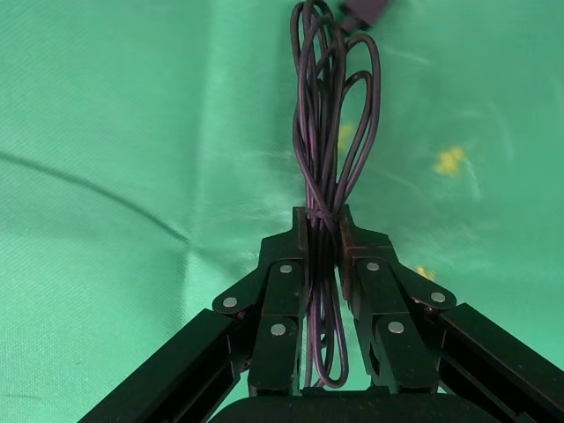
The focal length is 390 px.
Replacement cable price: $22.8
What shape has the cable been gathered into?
It is gathered into a long, narrow bundle of loops, pinched in at the middle.
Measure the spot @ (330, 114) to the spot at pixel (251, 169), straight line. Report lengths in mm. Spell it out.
forty-eight millimetres
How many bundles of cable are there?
Just one
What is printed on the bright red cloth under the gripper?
The cloth is green, not red, and it has a few small yellow marks on it.
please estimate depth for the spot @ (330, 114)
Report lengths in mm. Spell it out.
one hundred forty millimetres
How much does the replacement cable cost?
$22.8
